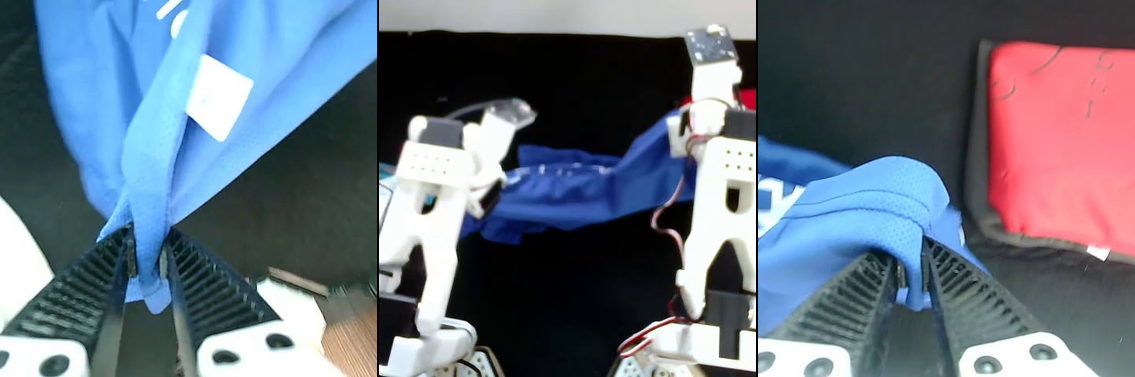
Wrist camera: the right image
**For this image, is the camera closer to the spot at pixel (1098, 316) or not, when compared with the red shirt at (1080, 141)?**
Nope

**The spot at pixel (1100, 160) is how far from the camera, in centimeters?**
The spot at pixel (1100, 160) has a depth from the camera of 23.4 centimeters.

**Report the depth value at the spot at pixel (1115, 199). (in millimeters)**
From the lens, the spot at pixel (1115, 199) is about 230 millimeters away.

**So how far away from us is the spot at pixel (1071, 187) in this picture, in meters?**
From the lens, the spot at pixel (1071, 187) is about 0.225 meters away.

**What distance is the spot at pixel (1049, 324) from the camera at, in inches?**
Looking through the camera, the spot at pixel (1049, 324) is about 10.7 inches away.

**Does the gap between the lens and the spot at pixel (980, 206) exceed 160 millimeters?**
Yep

